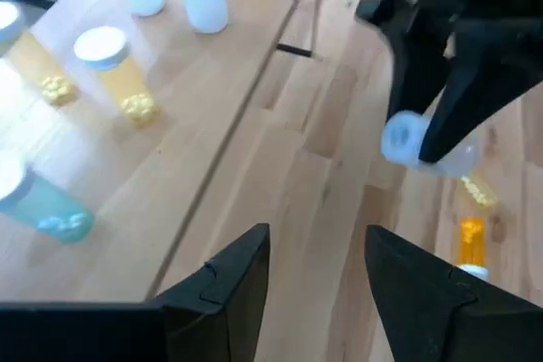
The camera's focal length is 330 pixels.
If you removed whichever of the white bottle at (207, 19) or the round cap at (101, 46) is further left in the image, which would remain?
the white bottle
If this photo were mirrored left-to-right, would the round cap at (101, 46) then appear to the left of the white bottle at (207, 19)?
no
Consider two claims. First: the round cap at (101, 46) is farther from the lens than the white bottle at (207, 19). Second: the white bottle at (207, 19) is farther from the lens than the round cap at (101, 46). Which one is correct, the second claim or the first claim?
the second claim
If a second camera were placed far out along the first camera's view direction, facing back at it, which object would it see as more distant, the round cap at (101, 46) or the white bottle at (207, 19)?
the round cap
